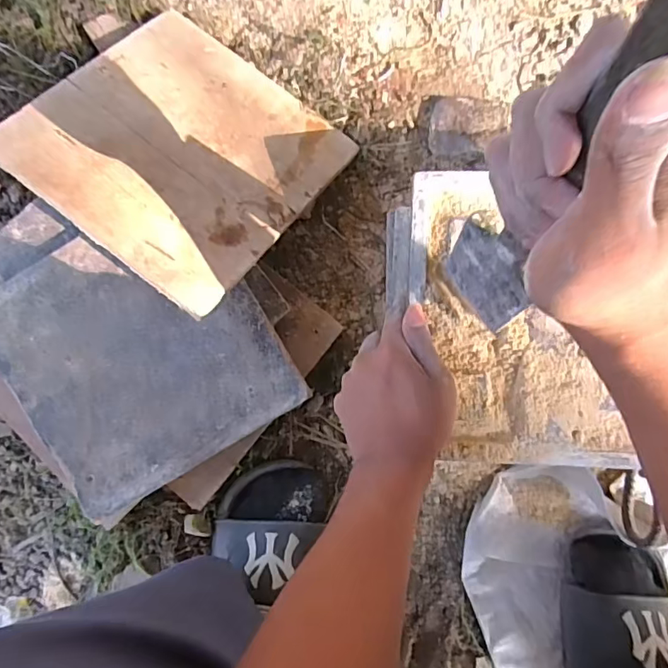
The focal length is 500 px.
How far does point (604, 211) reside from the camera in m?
0.172

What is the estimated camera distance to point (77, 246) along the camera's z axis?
1.533 ft

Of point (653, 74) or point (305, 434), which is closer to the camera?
point (653, 74)

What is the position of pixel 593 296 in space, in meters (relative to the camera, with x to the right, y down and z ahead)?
(0.096, -0.013, 0.195)

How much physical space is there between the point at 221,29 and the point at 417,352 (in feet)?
1.357

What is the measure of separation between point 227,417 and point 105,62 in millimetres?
355

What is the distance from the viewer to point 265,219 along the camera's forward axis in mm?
471

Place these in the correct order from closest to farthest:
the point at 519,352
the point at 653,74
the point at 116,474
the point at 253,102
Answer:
1. the point at 653,74
2. the point at 519,352
3. the point at 116,474
4. the point at 253,102

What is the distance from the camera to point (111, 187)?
1.421 feet

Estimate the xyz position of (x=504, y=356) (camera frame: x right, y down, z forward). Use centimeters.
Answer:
(13.5, 1.9, 40.9)

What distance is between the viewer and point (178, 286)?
0.421 m

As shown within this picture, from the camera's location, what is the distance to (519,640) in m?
0.520

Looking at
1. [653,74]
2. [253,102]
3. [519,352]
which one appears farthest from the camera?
[253,102]

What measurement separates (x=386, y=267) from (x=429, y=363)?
18.0 centimetres

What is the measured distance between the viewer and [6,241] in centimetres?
48.1

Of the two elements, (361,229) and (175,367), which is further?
(361,229)

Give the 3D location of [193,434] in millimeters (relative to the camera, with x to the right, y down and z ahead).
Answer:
(-134, 96, 460)

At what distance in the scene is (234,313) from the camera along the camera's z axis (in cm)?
47.0

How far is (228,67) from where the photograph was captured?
20.46 inches

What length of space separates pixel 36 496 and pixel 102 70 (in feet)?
1.446

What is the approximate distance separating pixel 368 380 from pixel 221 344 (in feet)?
0.517

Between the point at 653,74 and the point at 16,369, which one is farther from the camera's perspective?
the point at 16,369

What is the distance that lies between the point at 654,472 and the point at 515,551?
12.62 inches
